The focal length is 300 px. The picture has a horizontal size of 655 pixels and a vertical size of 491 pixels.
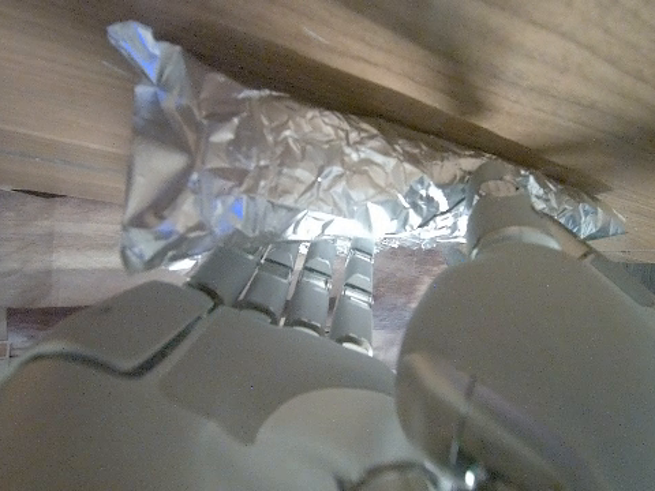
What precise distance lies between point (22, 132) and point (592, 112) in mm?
337

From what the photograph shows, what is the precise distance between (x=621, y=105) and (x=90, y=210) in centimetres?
64.2

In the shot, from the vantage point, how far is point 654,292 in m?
1.45

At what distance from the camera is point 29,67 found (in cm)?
13.2

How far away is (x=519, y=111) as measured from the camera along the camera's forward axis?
5.09 inches

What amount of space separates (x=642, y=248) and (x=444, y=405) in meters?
0.61

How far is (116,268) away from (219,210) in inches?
20.93

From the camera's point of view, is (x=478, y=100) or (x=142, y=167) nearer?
(x=142, y=167)

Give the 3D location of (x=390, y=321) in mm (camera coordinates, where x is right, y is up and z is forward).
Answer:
(149, -167, 714)

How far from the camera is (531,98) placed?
12.0 centimetres

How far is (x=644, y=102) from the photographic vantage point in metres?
0.12

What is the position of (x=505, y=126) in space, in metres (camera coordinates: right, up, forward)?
(0.081, 0.050, 0.141)

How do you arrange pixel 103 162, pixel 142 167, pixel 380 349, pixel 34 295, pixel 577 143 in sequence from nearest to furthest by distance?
pixel 142 167 < pixel 577 143 < pixel 103 162 < pixel 34 295 < pixel 380 349

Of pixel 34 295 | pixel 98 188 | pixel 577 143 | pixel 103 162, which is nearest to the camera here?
pixel 577 143

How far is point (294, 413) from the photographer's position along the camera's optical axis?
0.182 ft

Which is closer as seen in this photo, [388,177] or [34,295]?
[388,177]

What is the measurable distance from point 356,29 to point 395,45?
0.01m

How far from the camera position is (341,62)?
0.357ft

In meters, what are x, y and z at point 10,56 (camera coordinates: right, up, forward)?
(-0.131, 0.072, 0.126)

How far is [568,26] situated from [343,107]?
0.259 ft

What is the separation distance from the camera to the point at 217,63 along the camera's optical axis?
0.11 metres

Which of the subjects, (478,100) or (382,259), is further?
(382,259)

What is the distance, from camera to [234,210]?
0.332ft
